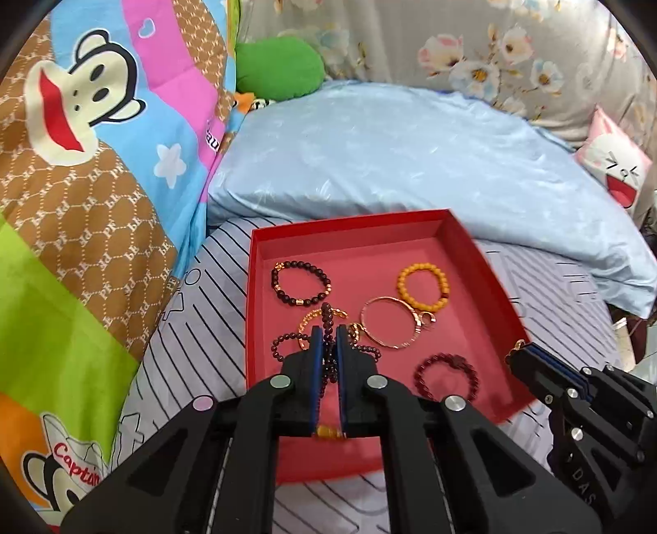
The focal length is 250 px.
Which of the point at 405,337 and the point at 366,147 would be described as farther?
the point at 366,147

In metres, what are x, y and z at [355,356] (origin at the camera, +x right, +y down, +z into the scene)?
(0.011, 0.035, 0.094)

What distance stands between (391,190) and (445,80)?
2.731 feet

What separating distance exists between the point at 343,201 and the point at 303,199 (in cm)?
5.4

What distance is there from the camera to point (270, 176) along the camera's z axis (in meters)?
0.36

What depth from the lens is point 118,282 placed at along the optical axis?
194 mm

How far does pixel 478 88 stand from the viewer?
2.287 feet

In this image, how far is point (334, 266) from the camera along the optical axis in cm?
28.9

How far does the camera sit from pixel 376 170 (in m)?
0.37

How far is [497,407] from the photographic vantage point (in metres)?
0.17

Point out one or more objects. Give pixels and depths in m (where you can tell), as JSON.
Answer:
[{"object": "colourful quilt", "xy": [82, 185]}, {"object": "dark purple bead strand", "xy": [327, 316]}, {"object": "red tray", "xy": [370, 226], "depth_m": 0.287}, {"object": "blue pillow", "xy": [411, 156], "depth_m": 0.404}]

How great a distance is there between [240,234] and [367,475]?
316 millimetres

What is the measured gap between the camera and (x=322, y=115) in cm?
55.6

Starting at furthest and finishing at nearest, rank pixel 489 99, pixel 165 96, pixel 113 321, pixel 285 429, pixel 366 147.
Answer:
pixel 489 99
pixel 366 147
pixel 165 96
pixel 113 321
pixel 285 429

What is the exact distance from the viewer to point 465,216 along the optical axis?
0.31 m

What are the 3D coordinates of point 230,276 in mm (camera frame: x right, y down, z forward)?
(-117, 10, 286)

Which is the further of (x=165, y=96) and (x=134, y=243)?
(x=165, y=96)

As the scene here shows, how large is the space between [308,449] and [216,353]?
0.13 m
